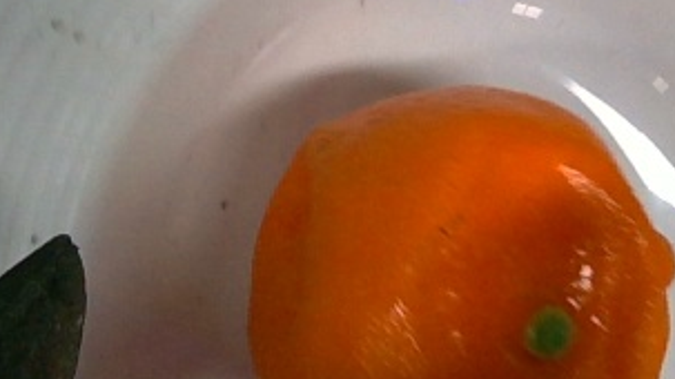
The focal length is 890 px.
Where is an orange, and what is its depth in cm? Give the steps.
Position in the image: (464, 268)
Edge pixels: (257, 247), (660, 362)
Size in the image = sqrt((660 - 257)^2 + (362 - 247)^2) = 419 px
Physical size: about 6.2 cm
Distance from the camera = focal length * physical size / size in the image = 890 * 6.2 / 419 = 13.2 cm
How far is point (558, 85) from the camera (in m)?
0.191
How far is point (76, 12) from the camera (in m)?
0.138
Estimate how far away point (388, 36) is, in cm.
17.6
